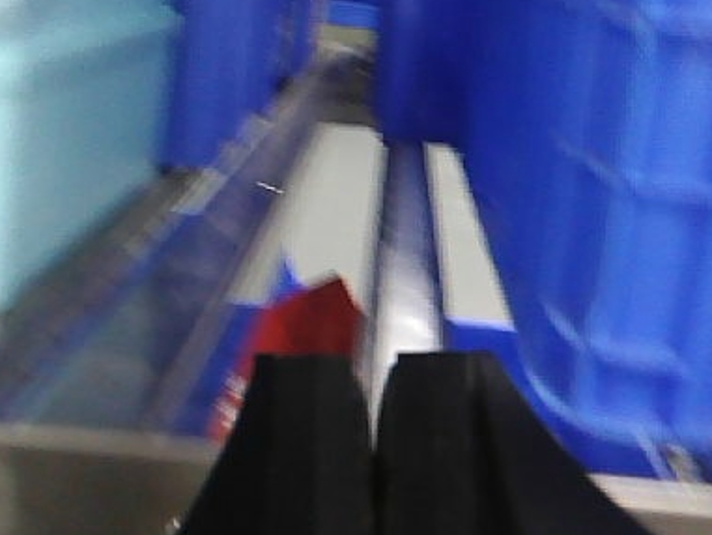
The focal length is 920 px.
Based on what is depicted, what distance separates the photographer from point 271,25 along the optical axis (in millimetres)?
659

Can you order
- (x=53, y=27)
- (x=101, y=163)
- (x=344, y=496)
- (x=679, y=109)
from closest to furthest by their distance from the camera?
(x=344, y=496) → (x=679, y=109) → (x=53, y=27) → (x=101, y=163)

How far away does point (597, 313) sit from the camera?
30.4cm

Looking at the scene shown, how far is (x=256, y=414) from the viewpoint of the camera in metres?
0.099

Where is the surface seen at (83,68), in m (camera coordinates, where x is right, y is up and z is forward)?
(-0.115, 0.084, 0.386)

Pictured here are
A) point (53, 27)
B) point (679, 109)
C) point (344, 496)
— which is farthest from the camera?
point (53, 27)

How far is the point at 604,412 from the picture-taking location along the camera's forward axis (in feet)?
1.028

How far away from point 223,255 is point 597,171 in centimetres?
19.7

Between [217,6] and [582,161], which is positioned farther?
[217,6]

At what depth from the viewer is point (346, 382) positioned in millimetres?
103

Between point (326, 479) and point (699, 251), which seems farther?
point (699, 251)

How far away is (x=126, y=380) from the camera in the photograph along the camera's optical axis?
0.325m

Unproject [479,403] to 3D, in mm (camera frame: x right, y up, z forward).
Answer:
(13, -14, 100)

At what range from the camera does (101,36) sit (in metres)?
0.403

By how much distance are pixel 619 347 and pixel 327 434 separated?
229 mm

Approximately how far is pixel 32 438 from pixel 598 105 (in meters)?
0.197

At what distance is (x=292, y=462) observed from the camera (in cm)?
9.0

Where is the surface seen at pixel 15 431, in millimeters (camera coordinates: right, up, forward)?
(-88, -42, 249)

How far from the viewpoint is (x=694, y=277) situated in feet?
0.959

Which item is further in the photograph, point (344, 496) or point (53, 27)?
point (53, 27)

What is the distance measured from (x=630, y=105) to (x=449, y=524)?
8.54 inches

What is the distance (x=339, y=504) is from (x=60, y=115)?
0.320 metres

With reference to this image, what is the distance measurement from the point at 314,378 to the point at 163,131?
0.479 meters
